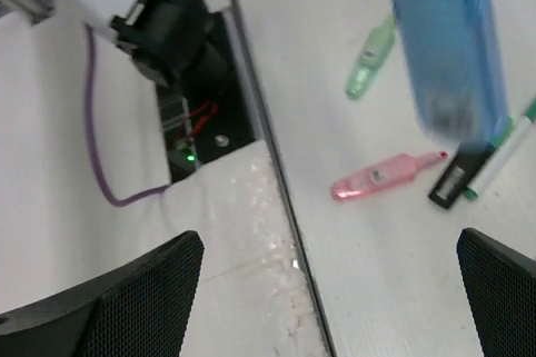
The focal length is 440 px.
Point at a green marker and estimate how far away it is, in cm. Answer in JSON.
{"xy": [508, 146], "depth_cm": 40.4}
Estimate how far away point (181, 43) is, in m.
0.411
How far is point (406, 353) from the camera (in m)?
0.379
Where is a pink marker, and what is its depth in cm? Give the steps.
Pixel: (399, 169)
Edge pixels: (331, 193), (446, 153)
Apparent span = sqrt((446 - 331)**2 + (193 - 153)**2) = 122 px
True span ~ 11.8 cm
Distance from the camera = focal length * true span / apparent span = 440 * 11.8 / 122 = 42.6 cm
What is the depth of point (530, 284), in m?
0.095
